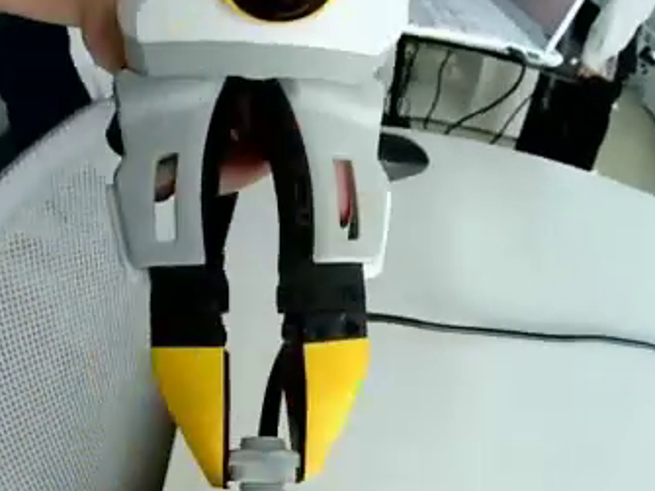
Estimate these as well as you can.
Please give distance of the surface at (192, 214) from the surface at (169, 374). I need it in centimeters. roughly 4.3 cm
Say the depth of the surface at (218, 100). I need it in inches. The camera is 4.5 in from the surface at (218, 100).
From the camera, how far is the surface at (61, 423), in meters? That's 0.196 m.
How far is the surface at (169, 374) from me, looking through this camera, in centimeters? 9.9 cm.
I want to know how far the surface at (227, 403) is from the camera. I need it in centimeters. 10.6 cm from the camera.
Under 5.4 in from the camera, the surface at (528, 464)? no
